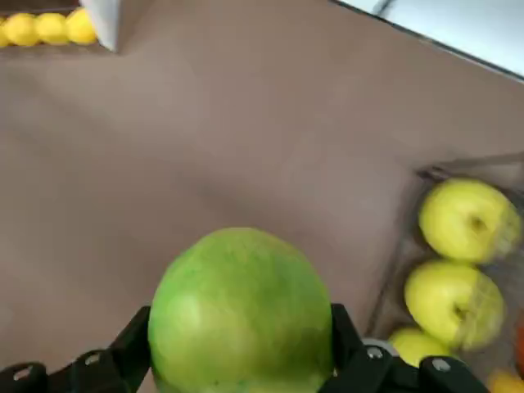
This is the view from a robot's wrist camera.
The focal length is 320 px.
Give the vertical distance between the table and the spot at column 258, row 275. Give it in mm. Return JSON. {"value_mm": 436}
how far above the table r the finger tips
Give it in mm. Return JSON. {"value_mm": 399}
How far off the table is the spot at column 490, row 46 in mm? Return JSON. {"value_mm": 0}
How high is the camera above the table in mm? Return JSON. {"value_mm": 551}
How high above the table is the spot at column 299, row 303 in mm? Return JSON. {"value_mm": 432}
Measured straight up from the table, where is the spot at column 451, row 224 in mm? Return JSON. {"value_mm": 98}
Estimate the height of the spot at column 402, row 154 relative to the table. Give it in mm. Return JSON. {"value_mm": 0}
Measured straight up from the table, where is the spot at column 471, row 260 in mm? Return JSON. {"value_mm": 77}
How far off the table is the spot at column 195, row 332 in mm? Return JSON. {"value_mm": 450}
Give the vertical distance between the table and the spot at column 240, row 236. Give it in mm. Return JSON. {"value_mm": 422}
